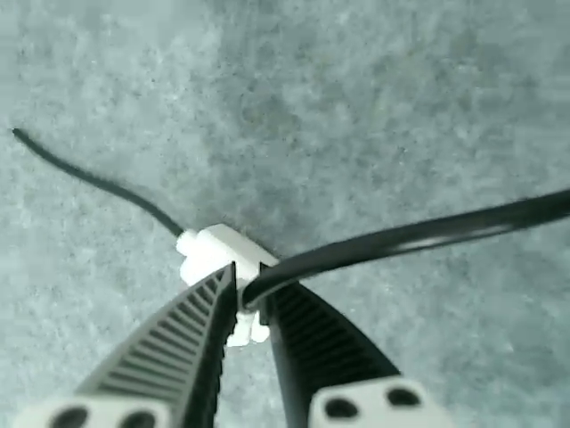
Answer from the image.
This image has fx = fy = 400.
Query: closest to cam between the surface at (463, 283) and the surface at (311, 351)?
(1) the surface at (311, 351) (2) the surface at (463, 283)
Result: 1
Query: How far away from the viewer does the surface at (446, 104) sit?
(1) 6.6 cm (2) 14.0 cm
Result: 2
Query: How far is the surface at (191, 111) from me, looking through this camera?
(1) 7.7 cm (2) 16.8 cm
Result: 2
Query: Judging from the image, how far is the surface at (44, 198) from the surface at (191, 111)?
(1) 4.7 cm (2) 9.2 cm (3) 2.4 cm
Result: 2
Query: If I'm looking through this camera, how far away is the surface at (44, 198)?
(1) 20.0 cm (2) 11.1 cm (3) 36.1 cm
Result: 1
Query: How far does the surface at (346, 162) lie from the point of view of this shot?
(1) 31.8 cm (2) 15.4 cm (3) 7.5 cm (4) 3.6 cm
Result: 2
Query: The surface at (94, 173) — depth?
(1) 10.1 cm (2) 18.9 cm
Result: 2
